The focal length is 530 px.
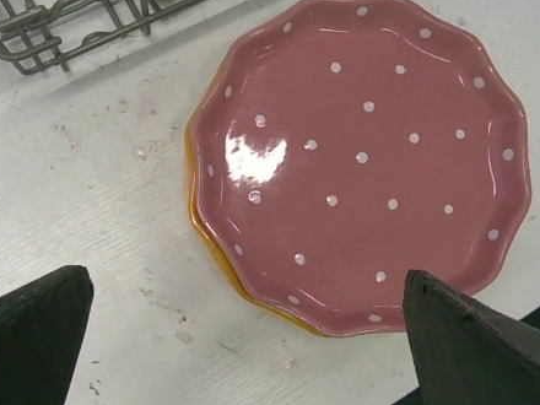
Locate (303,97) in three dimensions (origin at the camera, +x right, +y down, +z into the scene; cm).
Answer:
(2.0, -6.2, 31.5)

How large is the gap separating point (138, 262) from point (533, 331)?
10.70 inches

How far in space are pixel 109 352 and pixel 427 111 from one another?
24.4 centimetres

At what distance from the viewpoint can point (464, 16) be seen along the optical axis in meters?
0.397

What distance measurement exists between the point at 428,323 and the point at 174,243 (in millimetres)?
236

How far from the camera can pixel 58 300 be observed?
0.414ft

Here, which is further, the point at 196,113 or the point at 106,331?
the point at 106,331

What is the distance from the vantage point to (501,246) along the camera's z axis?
312 millimetres

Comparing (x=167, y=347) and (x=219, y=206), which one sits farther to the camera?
(x=167, y=347)

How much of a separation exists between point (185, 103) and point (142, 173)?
2.15 inches

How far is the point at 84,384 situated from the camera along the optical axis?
0.320m

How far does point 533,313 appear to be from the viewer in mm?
377

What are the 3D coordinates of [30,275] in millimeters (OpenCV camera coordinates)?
(-148, 45, 322)

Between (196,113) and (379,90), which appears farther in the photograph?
(379,90)

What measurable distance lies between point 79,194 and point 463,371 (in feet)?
0.927

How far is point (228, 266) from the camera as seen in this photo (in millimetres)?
293

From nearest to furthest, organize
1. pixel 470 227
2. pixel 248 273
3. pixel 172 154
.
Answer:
1. pixel 248 273
2. pixel 470 227
3. pixel 172 154

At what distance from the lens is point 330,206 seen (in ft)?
1.020

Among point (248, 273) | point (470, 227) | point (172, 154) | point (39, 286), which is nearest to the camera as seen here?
point (39, 286)

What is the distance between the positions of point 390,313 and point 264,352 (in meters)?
0.089

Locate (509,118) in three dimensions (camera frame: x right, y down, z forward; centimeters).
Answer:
(14.2, -5.0, 31.6)

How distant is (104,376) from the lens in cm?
32.2

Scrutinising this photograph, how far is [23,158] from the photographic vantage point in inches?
13.03
